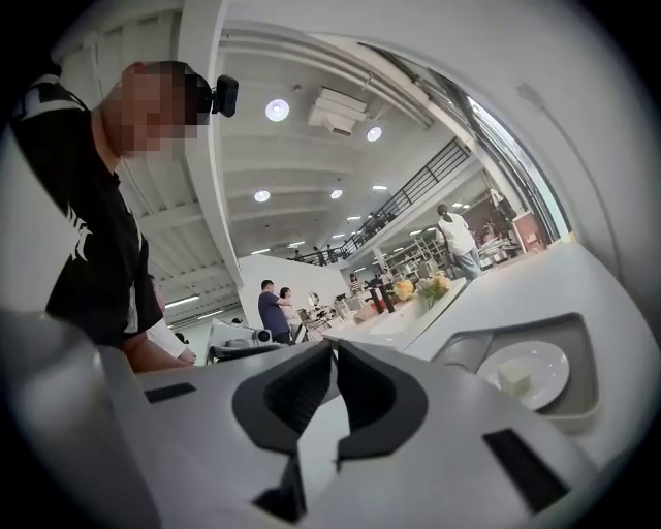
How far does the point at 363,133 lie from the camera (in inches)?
153.22

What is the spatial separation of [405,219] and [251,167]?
5.278m

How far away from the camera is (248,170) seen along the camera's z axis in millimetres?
3525

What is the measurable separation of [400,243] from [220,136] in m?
6.967

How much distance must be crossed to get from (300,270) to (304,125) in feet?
14.572

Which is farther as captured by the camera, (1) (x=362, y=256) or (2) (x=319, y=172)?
(1) (x=362, y=256)

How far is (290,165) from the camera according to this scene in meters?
4.046

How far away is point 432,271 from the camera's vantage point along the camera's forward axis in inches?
148.47

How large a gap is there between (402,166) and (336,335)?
6.215m

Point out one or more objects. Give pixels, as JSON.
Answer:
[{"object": "plate", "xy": [530, 374]}]

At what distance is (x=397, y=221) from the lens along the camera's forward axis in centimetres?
548.5

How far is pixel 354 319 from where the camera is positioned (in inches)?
46.98

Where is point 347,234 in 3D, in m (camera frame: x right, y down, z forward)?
(0.735, -1.486, 7.483)

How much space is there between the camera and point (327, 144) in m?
3.889

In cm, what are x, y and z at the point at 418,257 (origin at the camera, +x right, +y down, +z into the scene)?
(324.2, -24.7, 539.3)

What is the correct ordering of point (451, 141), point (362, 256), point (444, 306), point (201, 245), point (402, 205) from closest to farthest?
point (444, 306) < point (201, 245) < point (451, 141) < point (402, 205) < point (362, 256)

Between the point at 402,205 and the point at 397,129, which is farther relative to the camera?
the point at 402,205

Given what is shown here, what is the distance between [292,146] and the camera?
354.8cm
